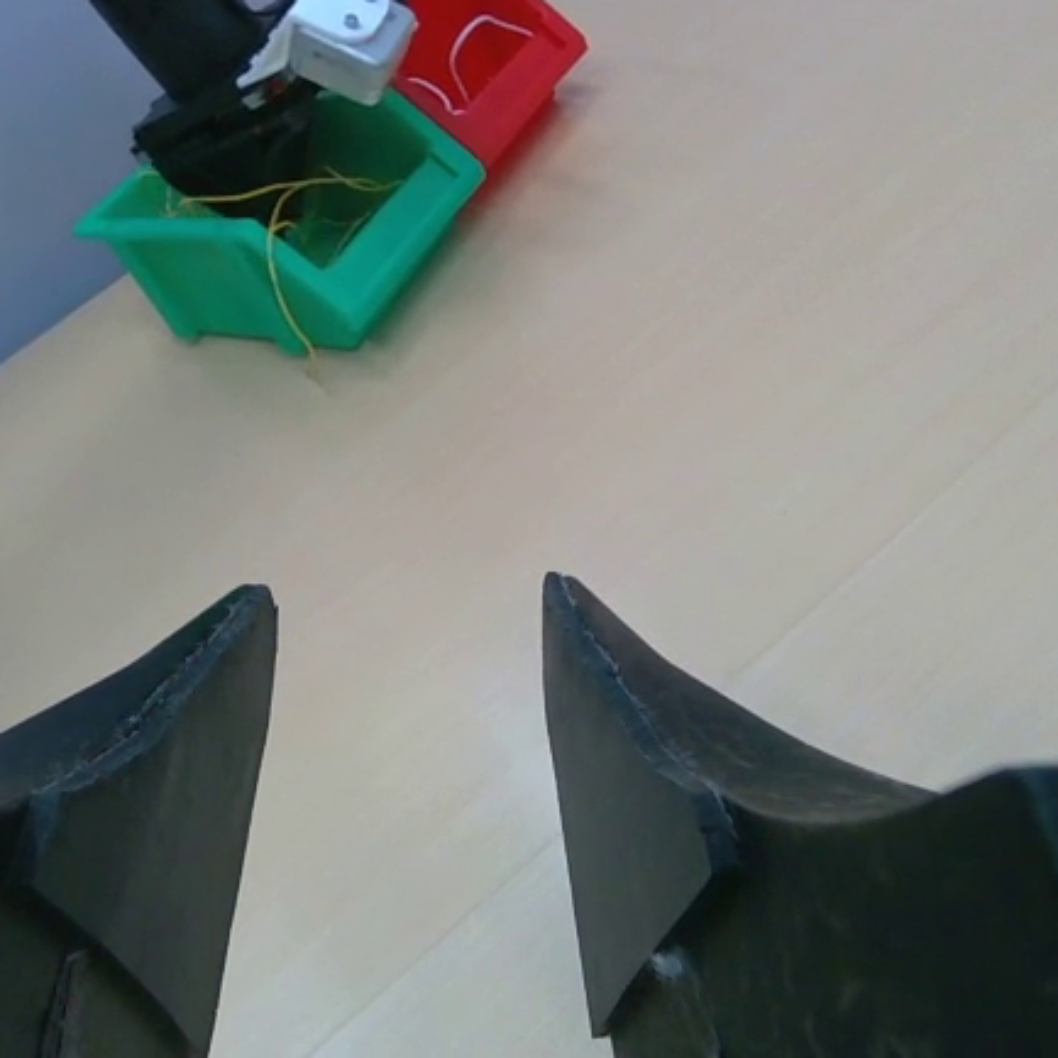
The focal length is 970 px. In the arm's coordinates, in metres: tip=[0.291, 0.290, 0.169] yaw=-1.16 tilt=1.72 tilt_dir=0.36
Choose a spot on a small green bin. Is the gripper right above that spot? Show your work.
Small green bin: at (199, 265)
Where the gripper would land: (637, 966)
Offset right in the picture ≈ -0.141 m
Offset up in the picture ≈ 0.310 m
Picture right, in the arm's axes = (cos(yaw), sin(yaw)) = (cos(-1.16), sin(-1.16)) = (0.399, -0.917)
Picture up, in the arm's axes = (-sin(yaw), cos(yaw)) = (0.917, 0.399)
Move = offset right × picture right + offset up × picture up = -0.141 × (0.399, -0.917) + 0.310 × (0.917, 0.399) = (0.228, 0.253) m
New position = tip + move = (0.291, 0.290) + (0.228, 0.253) = (0.519, 0.543) m
Distance to move = √(0.228² + 0.253²) = 0.341 m
Lined up (within 0.02 m)? 0.341 ≥ 0.02, so no
